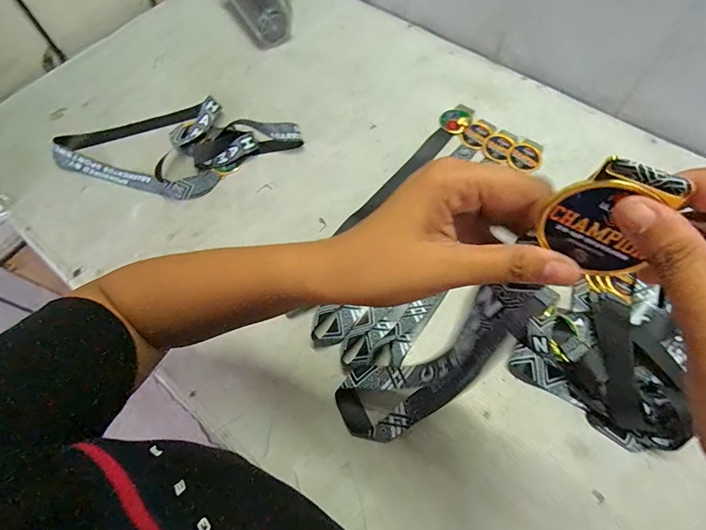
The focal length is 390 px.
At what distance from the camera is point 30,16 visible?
68.9cm

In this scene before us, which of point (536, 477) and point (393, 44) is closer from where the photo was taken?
point (536, 477)

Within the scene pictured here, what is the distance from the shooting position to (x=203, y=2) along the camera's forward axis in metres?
0.76

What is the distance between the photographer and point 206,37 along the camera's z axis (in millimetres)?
725

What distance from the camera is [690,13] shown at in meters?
0.49

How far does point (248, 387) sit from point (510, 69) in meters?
0.63

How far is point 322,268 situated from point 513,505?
34.2 centimetres

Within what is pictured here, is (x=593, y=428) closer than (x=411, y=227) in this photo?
No

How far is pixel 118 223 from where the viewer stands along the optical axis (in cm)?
56.7

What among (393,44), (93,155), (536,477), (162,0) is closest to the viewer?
(536,477)

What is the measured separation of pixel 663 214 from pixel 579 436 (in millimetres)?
358

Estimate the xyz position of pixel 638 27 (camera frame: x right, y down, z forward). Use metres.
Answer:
(0.381, -0.318, 0.525)

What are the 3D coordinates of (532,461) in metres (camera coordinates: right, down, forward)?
(0.184, 0.202, 0.404)

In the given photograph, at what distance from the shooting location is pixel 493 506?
390 millimetres

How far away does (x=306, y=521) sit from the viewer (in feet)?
1.04

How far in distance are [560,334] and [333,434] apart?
279mm

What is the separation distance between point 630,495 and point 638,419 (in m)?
0.07

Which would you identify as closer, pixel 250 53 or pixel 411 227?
pixel 411 227

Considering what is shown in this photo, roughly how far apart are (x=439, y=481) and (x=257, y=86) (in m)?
0.65

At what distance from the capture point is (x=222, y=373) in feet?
1.52

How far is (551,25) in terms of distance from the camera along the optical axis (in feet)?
1.92

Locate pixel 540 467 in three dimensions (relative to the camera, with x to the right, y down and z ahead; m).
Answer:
(0.192, 0.207, 0.402)

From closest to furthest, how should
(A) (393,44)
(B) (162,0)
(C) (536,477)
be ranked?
1. (C) (536,477)
2. (A) (393,44)
3. (B) (162,0)
